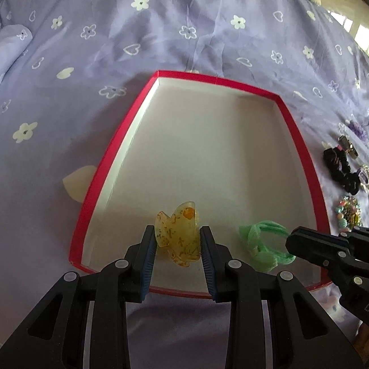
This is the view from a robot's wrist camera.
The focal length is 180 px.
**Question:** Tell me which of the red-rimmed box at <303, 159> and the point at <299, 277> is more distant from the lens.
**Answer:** red-rimmed box at <303, 159>

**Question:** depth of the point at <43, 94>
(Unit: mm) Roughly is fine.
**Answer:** 196

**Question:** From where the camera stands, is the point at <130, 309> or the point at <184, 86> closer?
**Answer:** point at <130, 309>

